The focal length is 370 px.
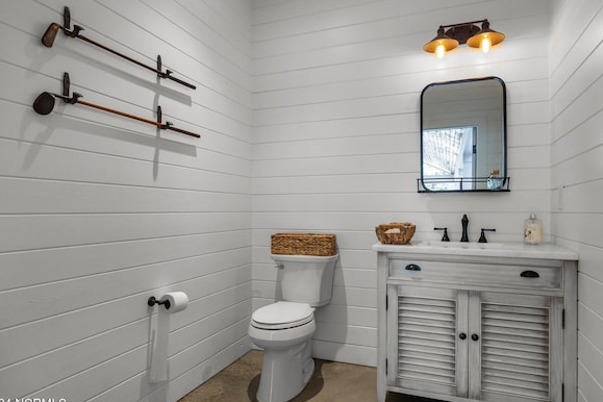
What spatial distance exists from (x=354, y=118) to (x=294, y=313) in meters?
1.44

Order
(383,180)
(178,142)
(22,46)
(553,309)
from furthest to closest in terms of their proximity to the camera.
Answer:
(383,180) > (178,142) > (553,309) > (22,46)

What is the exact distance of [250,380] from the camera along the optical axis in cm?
243

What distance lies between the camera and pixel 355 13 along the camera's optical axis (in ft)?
8.97

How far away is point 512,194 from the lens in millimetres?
2331

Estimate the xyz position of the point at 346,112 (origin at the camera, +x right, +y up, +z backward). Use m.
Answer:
(0.33, 0.65, -2.75)

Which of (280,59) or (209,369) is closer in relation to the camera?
(209,369)

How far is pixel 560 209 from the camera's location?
6.60 feet

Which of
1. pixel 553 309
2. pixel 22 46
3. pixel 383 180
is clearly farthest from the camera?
pixel 383 180

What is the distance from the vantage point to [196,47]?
2375 millimetres

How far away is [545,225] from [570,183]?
0.50 meters

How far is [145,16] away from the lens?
77.1 inches

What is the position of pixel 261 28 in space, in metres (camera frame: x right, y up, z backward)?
(-0.32, 1.39, -3.02)

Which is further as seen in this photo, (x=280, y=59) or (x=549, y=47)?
(x=280, y=59)

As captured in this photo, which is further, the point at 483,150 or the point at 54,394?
the point at 483,150

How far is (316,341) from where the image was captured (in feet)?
9.15

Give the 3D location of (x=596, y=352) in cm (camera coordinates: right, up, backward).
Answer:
(118, -61, -148)

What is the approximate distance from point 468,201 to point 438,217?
21 cm

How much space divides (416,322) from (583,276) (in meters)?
0.81

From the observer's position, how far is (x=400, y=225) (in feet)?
7.41

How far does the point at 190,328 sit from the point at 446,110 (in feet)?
7.01

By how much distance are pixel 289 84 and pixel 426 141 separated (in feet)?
3.76

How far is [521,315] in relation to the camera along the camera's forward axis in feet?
6.07
